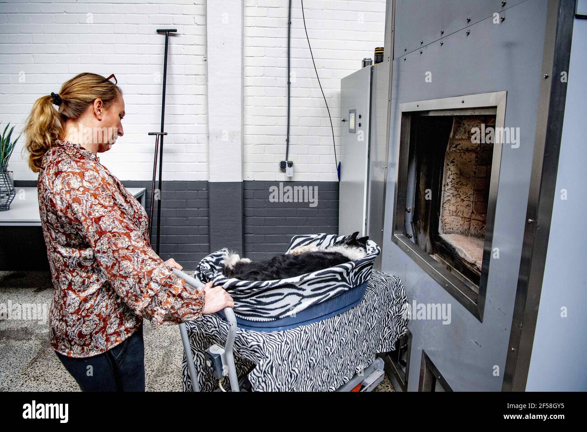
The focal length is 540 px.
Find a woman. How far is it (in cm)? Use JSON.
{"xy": [100, 242], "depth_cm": 179.8}
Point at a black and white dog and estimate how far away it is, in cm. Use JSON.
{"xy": [296, 261], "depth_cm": 224.9}
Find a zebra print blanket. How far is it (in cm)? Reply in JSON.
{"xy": [307, 344], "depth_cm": 209.2}
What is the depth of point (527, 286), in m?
1.828
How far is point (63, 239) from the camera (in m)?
1.862
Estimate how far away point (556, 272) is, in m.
1.800
